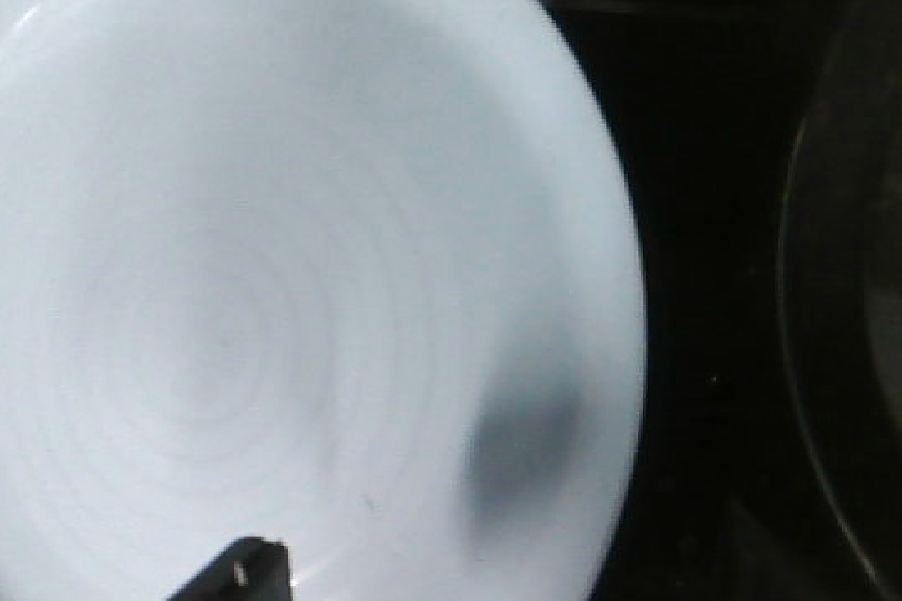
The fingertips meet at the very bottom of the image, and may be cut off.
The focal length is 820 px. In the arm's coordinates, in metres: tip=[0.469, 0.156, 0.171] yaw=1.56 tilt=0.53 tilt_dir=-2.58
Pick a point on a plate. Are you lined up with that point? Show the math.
Plate: at (297, 285)
Going straight down, the gripper lands at: (544, 566)
Offset right in the image ≈ -0.048 m
Offset up in the image ≈ 0.051 m
Image right, in the arm's axes = (cos(yaw), sin(yaw)) = (cos(1.56), sin(1.56)) = (0.011, 1.000)
Image up, in the arm's axes = (-sin(yaw), cos(yaw)) = (-1.000, 0.011)
Move = offset right · image right + offset up · image up = -0.048 · (0.011, 1.000) + 0.051 · (-1.000, 0.011) = (-0.052, -0.047) m
Goal = tip + move = (0.469, 0.156) + (-0.052, -0.047) = (0.417, 0.109) m
Length of the move = √((-0.052)² + (-0.047)²) = 0.070 m
Lined up (within 0.02 m)? 0.070 ≥ 0.02, so no
